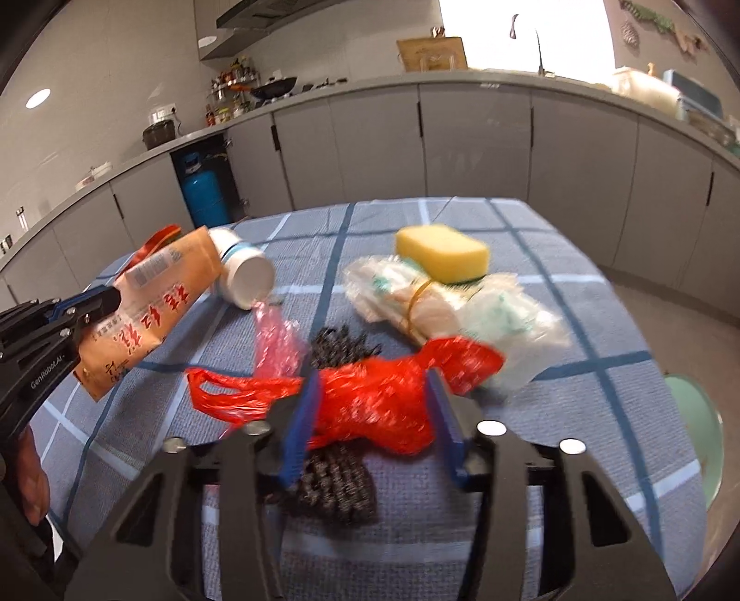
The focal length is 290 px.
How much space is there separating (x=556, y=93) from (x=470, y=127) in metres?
0.368

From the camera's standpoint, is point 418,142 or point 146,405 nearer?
point 146,405

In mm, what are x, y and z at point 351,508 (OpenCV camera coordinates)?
(-8, 84, 96)

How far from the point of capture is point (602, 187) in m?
0.718

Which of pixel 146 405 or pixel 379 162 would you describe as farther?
pixel 379 162

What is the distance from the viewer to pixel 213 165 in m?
1.560

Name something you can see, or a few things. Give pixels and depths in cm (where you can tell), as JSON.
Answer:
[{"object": "green basin", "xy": [699, 426]}, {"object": "crumpled red plastic bag", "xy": [379, 393], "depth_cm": 11.7}, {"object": "black scrubber", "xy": [338, 481], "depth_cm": 10.1}, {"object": "yellow sponge", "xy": [442, 252], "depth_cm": 19.4}, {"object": "paper cup", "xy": [245, 273], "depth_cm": 23.3}, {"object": "pink wrapper", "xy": [278, 342], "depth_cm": 16.0}]

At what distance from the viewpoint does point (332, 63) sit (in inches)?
53.35

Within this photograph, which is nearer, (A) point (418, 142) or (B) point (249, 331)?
(B) point (249, 331)

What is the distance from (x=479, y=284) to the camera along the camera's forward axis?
8.17 inches

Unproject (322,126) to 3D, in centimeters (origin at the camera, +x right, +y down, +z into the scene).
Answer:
(-22.8, -83.6, 114.6)

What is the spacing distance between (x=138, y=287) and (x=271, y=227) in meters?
0.267

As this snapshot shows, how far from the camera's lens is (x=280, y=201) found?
158.3cm

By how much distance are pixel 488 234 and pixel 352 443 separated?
276mm

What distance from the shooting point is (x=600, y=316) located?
18.7 cm

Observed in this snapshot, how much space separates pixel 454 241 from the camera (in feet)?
0.702

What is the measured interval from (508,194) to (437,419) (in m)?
1.110

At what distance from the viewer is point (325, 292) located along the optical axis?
26.3 cm
